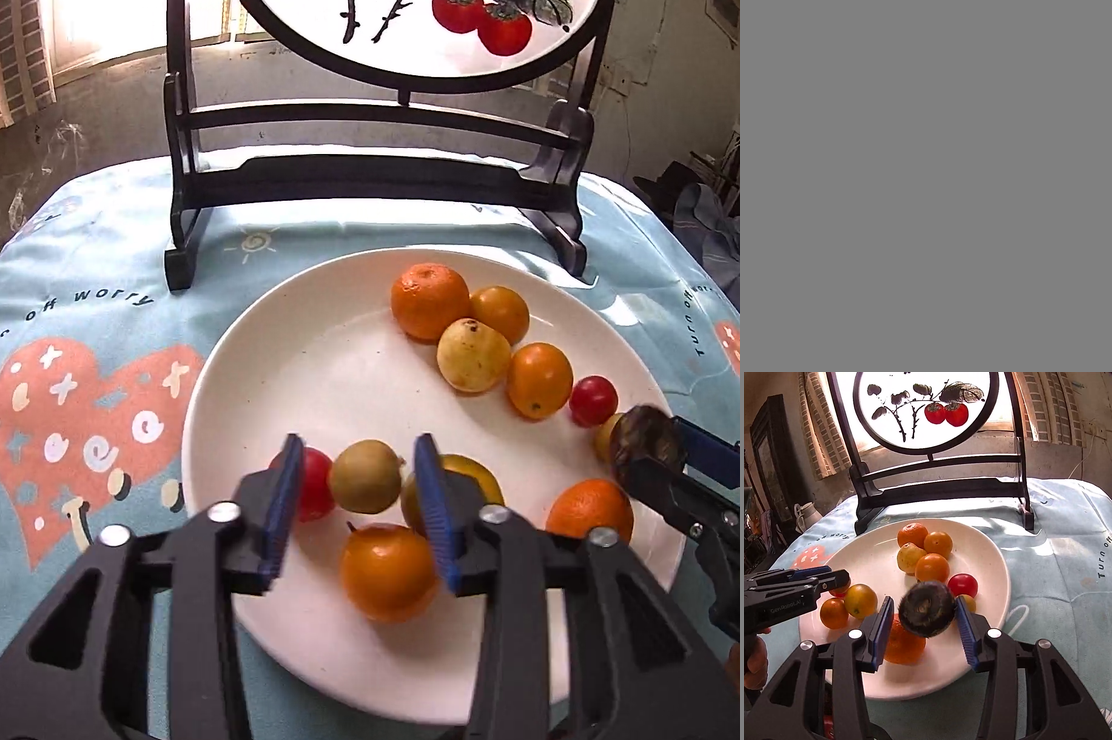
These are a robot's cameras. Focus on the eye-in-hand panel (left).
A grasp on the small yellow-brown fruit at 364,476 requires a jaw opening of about 1 in.
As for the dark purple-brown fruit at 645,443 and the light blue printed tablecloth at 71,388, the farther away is the light blue printed tablecloth.
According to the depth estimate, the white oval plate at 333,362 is 8 in from the camera.
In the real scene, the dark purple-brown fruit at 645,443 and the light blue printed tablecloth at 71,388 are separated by 11 in, point to point.
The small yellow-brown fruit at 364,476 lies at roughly 4 in from the camera.
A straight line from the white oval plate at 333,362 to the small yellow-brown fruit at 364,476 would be 4 in long.
